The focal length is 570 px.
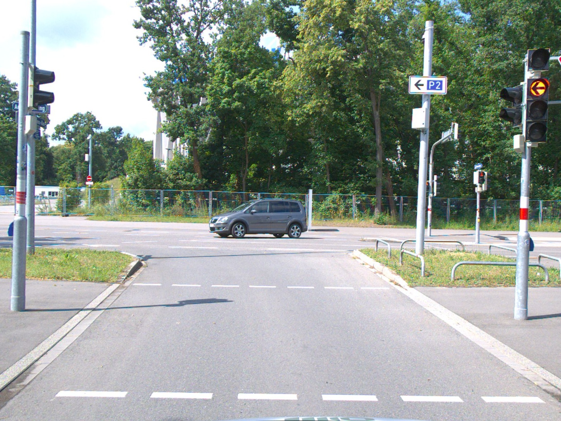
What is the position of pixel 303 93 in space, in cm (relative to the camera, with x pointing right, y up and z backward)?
(171, 846, -4293)

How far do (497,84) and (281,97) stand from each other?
1716 centimetres

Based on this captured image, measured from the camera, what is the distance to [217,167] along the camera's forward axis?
1783 inches

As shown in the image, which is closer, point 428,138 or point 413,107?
point 428,138

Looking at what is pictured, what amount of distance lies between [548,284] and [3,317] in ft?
30.4

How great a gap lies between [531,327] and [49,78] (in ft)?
23.0

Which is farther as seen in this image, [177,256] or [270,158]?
[270,158]

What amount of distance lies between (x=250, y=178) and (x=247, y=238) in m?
24.3

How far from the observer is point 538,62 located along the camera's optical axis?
724 cm

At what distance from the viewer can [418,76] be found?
15.1m

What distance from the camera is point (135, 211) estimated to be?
4220 centimetres

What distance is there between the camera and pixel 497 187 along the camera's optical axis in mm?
43360

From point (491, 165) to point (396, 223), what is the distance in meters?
10.4

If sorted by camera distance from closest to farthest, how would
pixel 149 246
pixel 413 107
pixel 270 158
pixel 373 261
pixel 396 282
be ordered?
pixel 396 282
pixel 373 261
pixel 149 246
pixel 270 158
pixel 413 107

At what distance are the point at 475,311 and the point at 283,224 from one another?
1673cm

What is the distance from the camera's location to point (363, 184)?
141 ft

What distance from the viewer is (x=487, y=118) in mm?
43768

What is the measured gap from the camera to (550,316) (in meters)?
7.78

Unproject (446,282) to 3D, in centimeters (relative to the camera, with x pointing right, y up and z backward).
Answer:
(315, -130, -1065)

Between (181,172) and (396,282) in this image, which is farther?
(181,172)

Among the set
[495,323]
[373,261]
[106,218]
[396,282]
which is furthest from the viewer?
[106,218]

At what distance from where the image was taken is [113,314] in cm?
753

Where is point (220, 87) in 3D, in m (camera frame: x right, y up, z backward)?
(-4.30, 8.39, -40.78)
